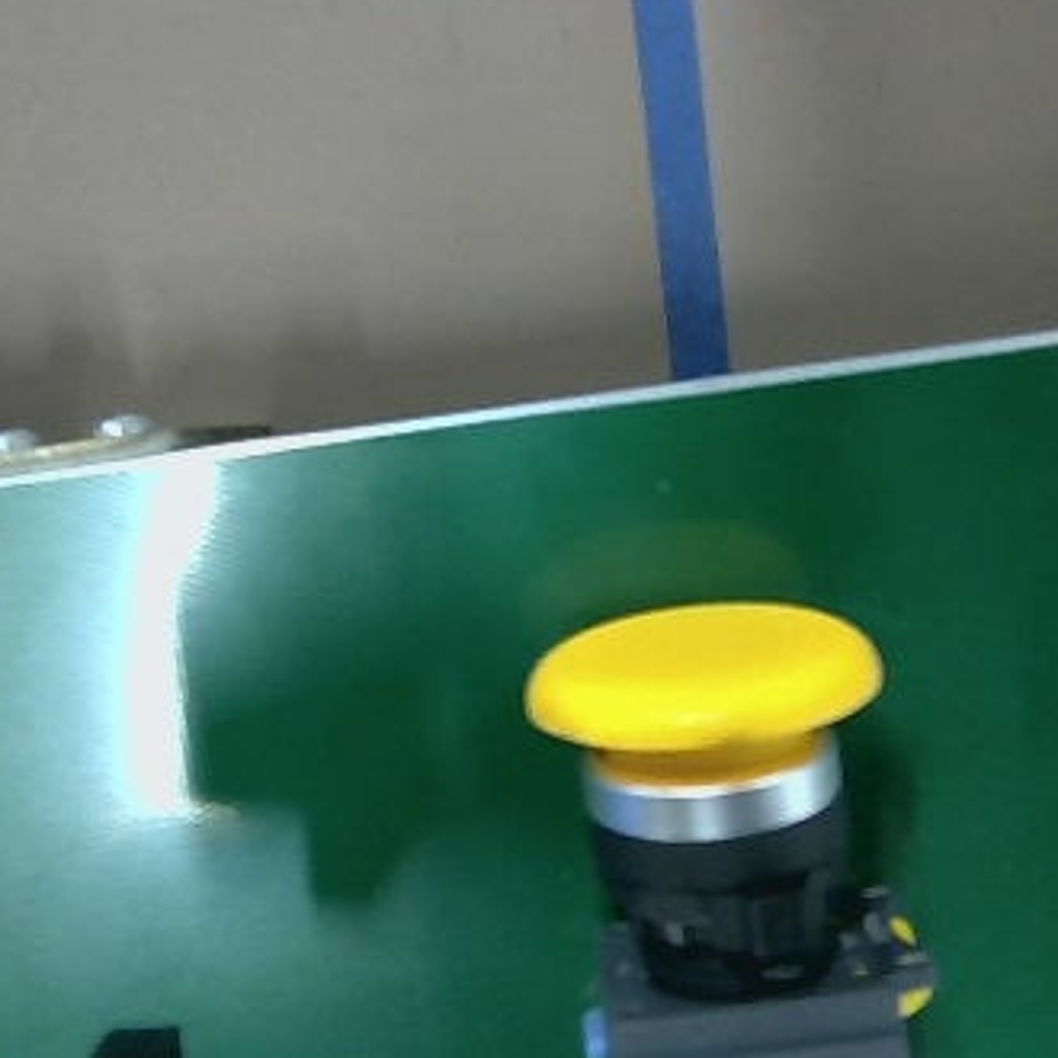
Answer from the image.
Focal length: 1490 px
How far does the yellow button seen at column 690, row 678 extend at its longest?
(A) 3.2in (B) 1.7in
B

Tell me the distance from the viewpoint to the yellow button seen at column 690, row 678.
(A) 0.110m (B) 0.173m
B

